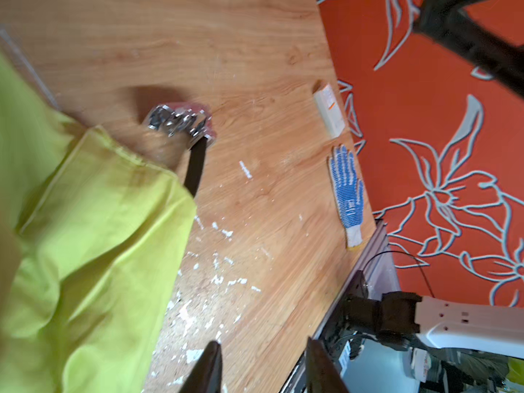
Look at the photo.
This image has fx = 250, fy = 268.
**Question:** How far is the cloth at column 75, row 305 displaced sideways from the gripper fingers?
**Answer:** Around 0.106 metres left.

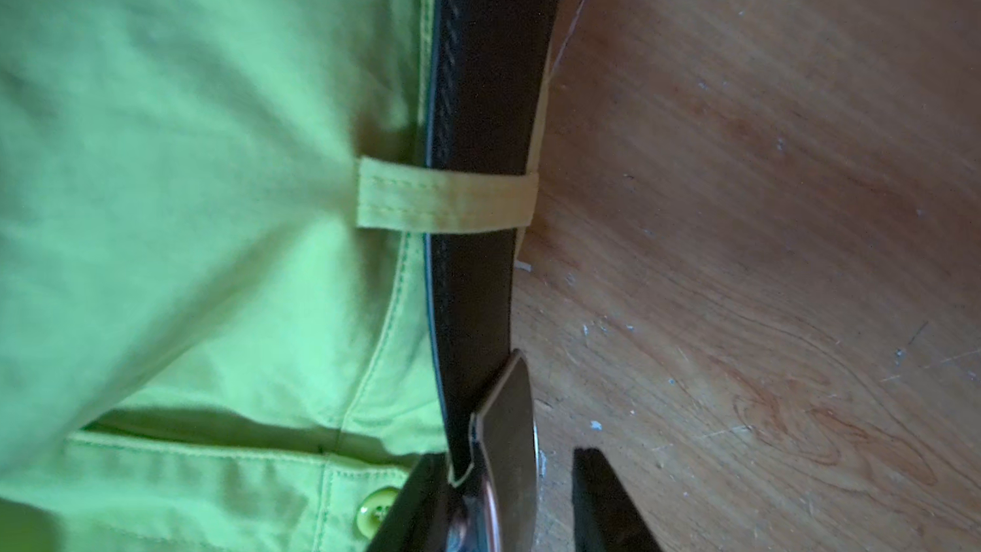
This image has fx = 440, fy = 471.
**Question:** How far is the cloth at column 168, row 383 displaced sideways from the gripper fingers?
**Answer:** Around 0.089 metres left.

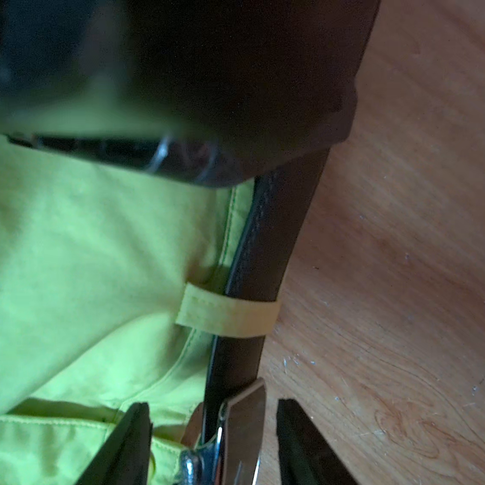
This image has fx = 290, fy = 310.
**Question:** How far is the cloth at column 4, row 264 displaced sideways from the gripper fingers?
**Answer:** Around 0.070 metres left.

